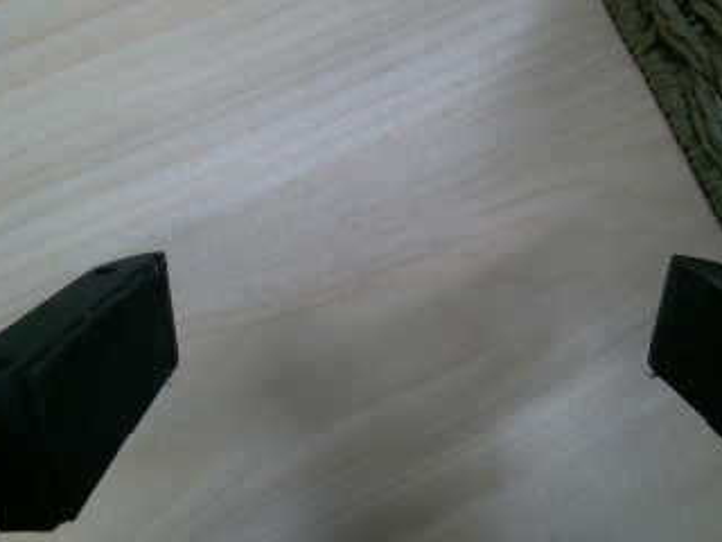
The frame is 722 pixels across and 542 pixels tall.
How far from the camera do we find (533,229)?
0.123m

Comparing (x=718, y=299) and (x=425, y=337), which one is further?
(x=425, y=337)

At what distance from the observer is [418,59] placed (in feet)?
0.420

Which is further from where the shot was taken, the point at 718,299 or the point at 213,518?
the point at 213,518

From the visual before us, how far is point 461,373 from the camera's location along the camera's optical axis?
0.120 meters

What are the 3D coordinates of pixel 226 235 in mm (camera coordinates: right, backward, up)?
(-34, -125, 9)

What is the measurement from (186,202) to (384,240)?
0.051 m

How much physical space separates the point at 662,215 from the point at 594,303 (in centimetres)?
2.9

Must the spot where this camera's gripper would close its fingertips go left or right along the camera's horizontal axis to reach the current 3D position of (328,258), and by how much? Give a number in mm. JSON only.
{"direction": "left", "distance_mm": 23}

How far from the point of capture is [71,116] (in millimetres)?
128

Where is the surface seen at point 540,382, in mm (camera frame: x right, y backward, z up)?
(44, -119, -28)

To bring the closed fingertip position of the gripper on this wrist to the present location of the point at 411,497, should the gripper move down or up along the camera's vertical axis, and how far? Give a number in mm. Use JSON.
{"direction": "down", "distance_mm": 48}

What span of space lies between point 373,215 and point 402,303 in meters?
0.023

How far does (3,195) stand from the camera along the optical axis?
127 millimetres

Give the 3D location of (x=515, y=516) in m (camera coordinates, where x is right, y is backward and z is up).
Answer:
(0.037, -0.116, -0.059)

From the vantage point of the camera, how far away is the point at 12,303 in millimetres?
124

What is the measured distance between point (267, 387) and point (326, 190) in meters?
0.051

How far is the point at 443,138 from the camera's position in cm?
12.6

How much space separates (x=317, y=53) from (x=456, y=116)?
4.0 cm

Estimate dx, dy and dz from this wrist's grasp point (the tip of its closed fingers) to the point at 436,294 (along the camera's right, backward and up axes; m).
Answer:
(0.005, -0.010, 0.001)

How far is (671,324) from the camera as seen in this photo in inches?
3.22

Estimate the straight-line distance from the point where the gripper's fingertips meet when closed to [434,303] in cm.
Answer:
1.1

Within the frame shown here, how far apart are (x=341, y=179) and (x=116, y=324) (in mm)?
68

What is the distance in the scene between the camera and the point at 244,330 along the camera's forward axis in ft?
0.401

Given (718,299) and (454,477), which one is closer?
(718,299)
